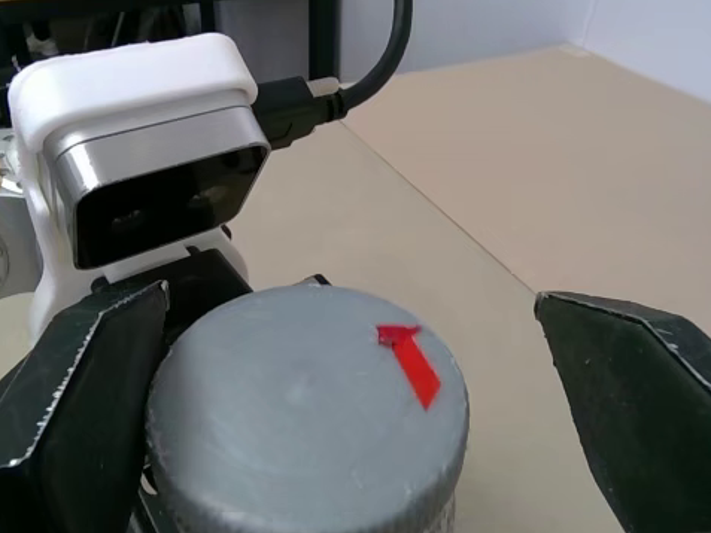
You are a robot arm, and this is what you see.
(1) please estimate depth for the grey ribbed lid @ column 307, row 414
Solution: Roughly 8.2 centimeters from the viewpoint.
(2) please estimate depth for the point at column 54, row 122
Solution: Roughly 10.2 centimeters from the viewpoint.
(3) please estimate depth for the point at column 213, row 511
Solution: Roughly 7.2 centimeters from the viewpoint.
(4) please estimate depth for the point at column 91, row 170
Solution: Roughly 10.3 centimeters from the viewpoint.
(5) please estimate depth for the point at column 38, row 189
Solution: Roughly 12.0 centimeters from the viewpoint.
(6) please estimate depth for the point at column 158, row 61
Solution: Roughly 11.2 centimeters from the viewpoint.
